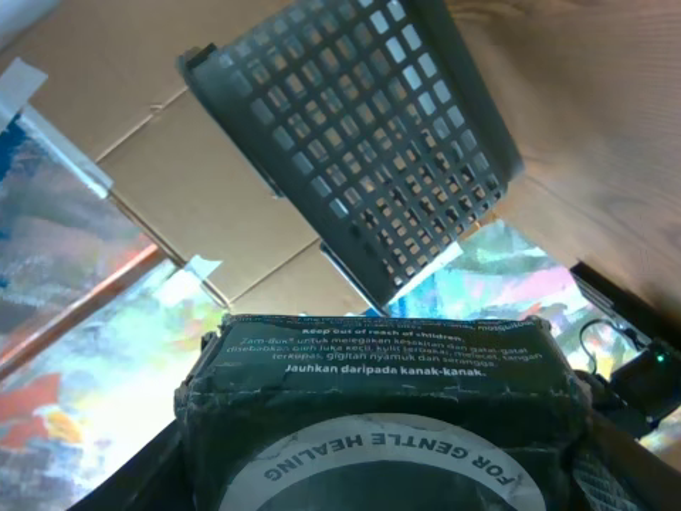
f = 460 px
distance camera point 612,293
Roughly is fine.

60 centimetres

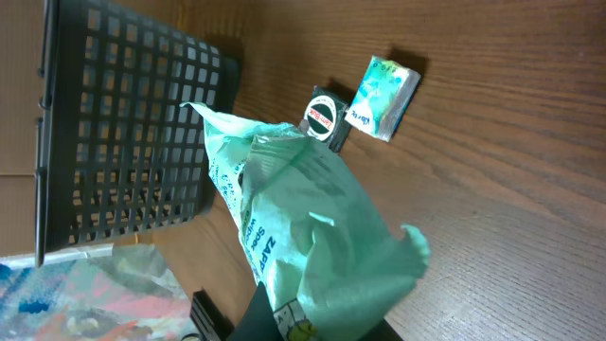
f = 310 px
distance camera point 406,324
Roughly is fine.

31 centimetres

